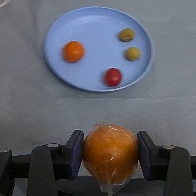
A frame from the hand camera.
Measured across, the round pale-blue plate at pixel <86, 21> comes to 0.203 meters.
